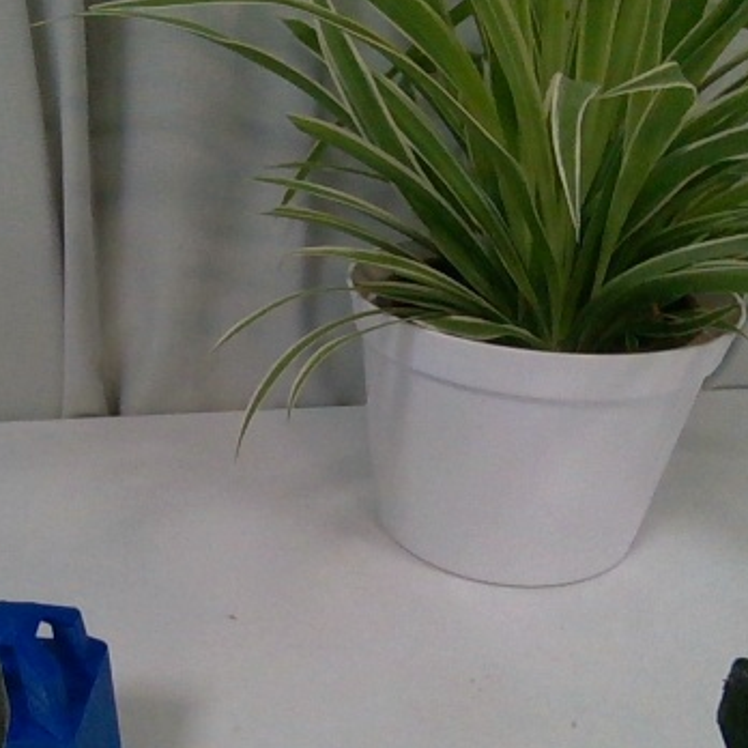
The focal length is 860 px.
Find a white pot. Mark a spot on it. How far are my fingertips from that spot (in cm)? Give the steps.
Where the fingertips would meet: pixel (343, 678), depth ≈ 10.0 cm
White pot: pixel (534, 443), depth ≈ 36.9 cm
Ahead = object depth − fingertip depth = 36.9 − 10.0 = 26.9 cm
Right of the fingertips ≈ 10.3 cm
Down from the fingertips ≈ -4.0 cm
Straight-line distance = √(ahead² + right² + down²) = √(26.9² + 10.3² + (-4.0)²) = 29.1 cm
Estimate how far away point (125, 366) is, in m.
0.569
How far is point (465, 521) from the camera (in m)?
0.409
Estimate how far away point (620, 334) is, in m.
0.393
